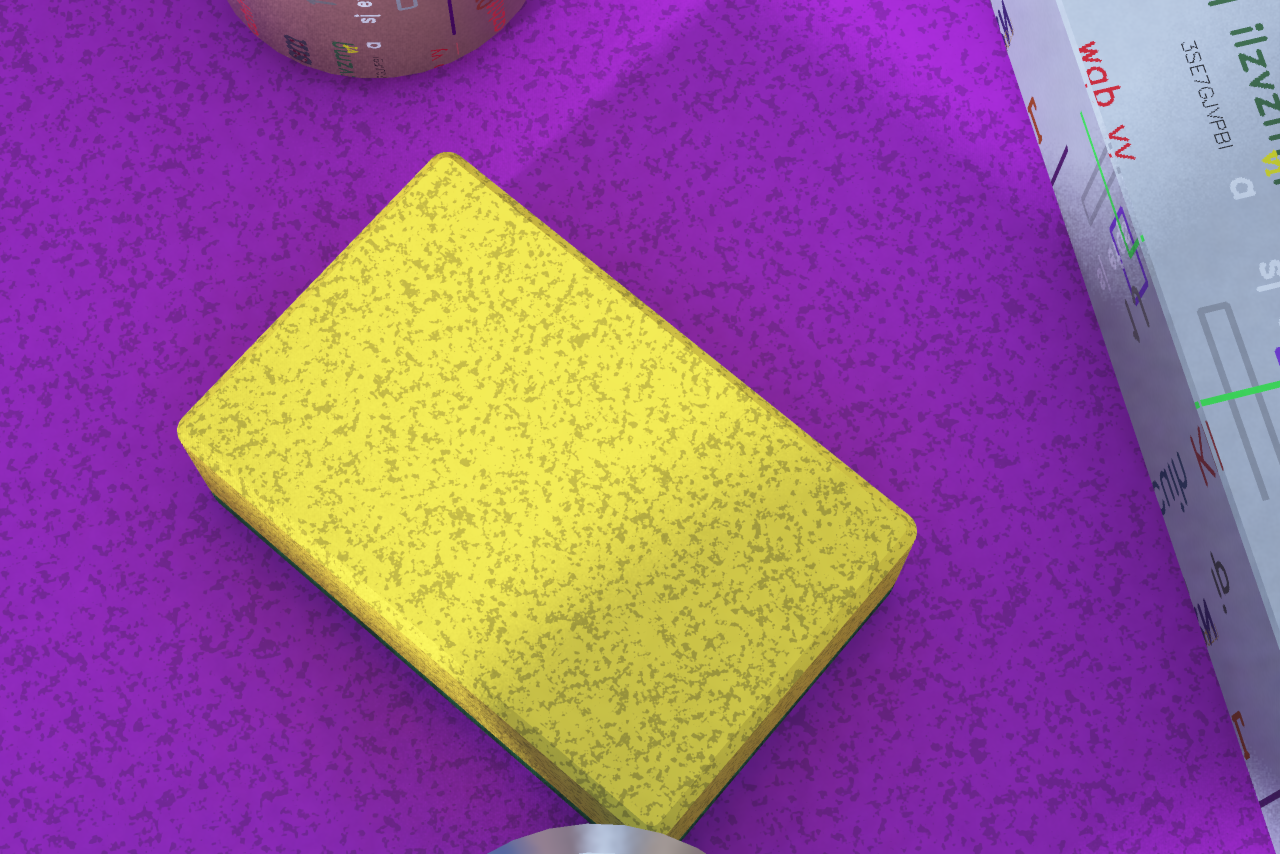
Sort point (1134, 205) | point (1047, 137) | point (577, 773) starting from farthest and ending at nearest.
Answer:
1. point (1047, 137)
2. point (1134, 205)
3. point (577, 773)

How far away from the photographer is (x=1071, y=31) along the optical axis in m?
0.416

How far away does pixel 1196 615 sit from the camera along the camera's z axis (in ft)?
1.386

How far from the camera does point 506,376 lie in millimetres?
395

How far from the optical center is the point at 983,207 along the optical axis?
0.448 meters

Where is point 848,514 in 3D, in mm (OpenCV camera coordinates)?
(35, 15, 388)

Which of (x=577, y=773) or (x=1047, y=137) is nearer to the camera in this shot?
(x=577, y=773)

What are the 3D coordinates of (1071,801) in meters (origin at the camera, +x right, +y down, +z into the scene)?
(0.077, 0.067, 0.413)

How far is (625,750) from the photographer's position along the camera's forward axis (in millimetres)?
376

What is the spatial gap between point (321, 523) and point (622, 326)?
2.42 inches

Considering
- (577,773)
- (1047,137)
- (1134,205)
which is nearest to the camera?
(577,773)

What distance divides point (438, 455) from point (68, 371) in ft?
0.289

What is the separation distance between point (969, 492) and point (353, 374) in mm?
118

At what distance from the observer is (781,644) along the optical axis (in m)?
0.381

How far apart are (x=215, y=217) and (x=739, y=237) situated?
0.101 metres

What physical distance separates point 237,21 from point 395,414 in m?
0.109

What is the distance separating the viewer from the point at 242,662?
0.420 metres

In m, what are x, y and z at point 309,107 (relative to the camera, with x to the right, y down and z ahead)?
(-0.065, -0.063, 0.454)

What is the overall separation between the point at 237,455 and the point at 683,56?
128mm

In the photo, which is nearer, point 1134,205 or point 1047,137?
point 1134,205

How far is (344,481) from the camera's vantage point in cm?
38.9

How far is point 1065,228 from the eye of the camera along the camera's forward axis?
1.466ft

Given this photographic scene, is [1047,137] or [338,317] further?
[1047,137]
